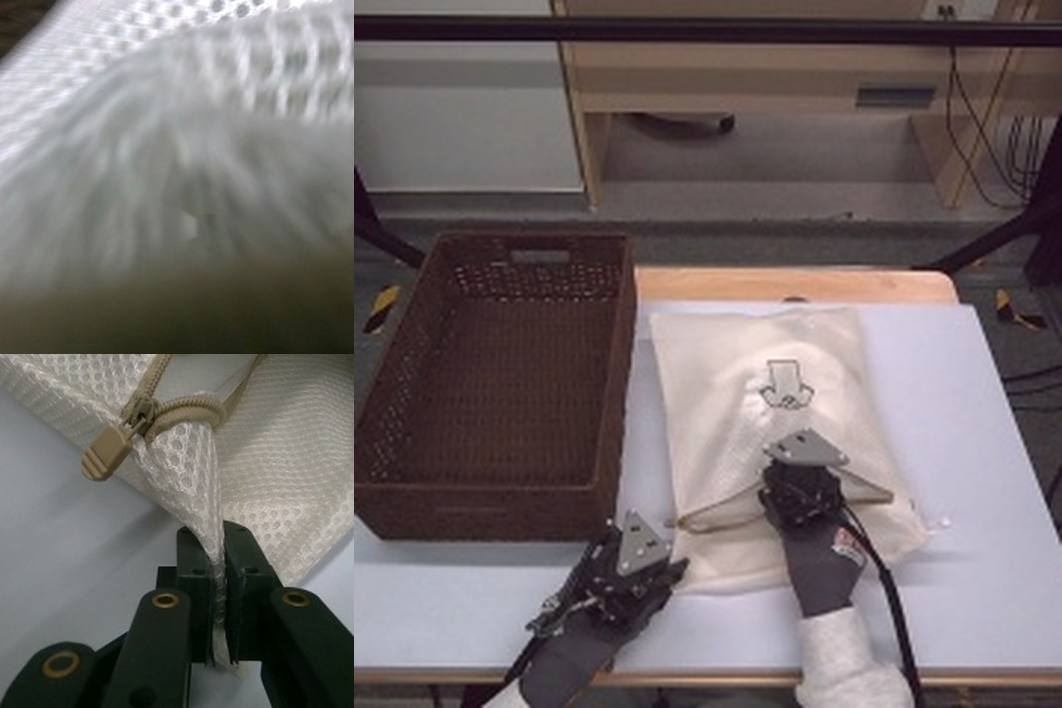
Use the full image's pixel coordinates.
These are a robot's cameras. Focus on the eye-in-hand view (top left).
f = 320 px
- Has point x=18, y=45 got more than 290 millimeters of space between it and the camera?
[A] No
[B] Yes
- [A]
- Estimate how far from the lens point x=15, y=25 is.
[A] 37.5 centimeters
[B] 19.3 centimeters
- [B]
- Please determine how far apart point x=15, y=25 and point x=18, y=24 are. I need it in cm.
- 0.2 centimeters
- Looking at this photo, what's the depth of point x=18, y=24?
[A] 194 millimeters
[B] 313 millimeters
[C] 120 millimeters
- [A]
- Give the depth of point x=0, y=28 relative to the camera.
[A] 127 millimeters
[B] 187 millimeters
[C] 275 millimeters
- [B]
